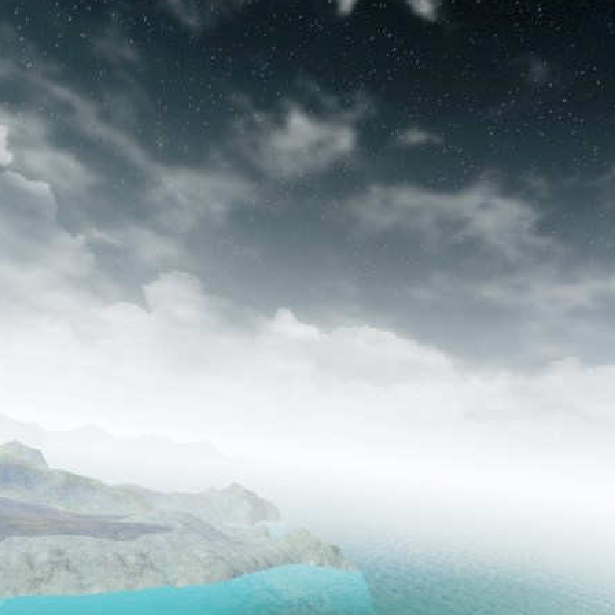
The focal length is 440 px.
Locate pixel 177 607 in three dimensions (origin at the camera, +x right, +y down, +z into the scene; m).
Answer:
(-11.45, 27.25, 39.82)

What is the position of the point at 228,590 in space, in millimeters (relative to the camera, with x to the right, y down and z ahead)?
(-7876, 29456, 45139)

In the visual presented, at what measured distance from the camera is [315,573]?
55.6 meters

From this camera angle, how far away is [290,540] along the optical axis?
59255mm

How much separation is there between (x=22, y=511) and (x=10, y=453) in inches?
640

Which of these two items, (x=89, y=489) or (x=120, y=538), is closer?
(x=120, y=538)

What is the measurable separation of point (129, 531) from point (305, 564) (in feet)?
73.2

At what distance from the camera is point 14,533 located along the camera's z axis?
42452 mm

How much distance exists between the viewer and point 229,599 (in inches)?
1763

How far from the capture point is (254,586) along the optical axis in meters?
48.7

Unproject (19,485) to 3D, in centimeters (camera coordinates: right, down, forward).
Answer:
(-3957, 2511, 6401)

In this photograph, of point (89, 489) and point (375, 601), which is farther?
point (375, 601)

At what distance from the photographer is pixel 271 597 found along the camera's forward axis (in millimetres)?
50130

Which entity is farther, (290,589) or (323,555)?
(323,555)

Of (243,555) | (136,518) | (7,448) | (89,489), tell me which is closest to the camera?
(243,555)

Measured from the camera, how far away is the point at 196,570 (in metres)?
45.2

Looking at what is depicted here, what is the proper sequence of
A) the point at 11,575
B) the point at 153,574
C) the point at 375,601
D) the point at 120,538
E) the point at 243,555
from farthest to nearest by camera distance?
the point at 375,601 > the point at 243,555 > the point at 120,538 > the point at 153,574 > the point at 11,575

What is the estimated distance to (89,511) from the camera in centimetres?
6300

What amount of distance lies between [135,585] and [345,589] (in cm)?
2629

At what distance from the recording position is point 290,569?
55.1 m

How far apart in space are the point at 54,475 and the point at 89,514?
9.97 metres

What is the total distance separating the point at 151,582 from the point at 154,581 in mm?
341

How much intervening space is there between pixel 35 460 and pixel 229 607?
56084 millimetres
